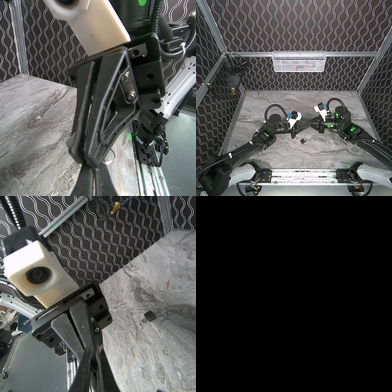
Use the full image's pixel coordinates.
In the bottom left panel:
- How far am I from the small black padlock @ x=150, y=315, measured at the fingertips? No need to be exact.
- 34 cm in a straight line.
